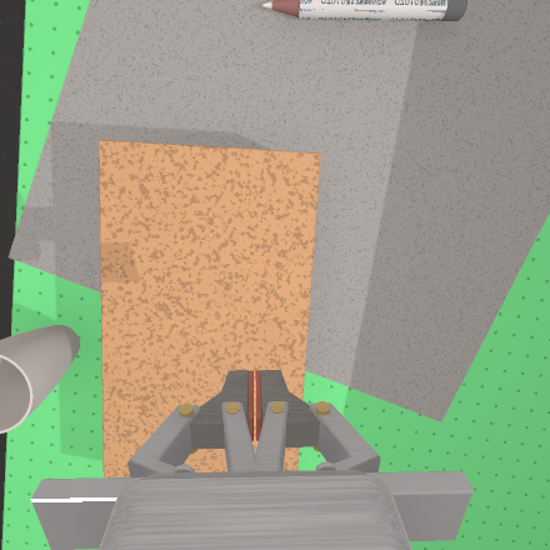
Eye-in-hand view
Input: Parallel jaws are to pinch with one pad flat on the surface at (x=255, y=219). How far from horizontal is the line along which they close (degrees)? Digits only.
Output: 90
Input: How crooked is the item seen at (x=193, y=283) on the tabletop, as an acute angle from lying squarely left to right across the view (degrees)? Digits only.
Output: 87
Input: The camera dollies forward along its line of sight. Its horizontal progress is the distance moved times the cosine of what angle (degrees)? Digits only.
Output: 79
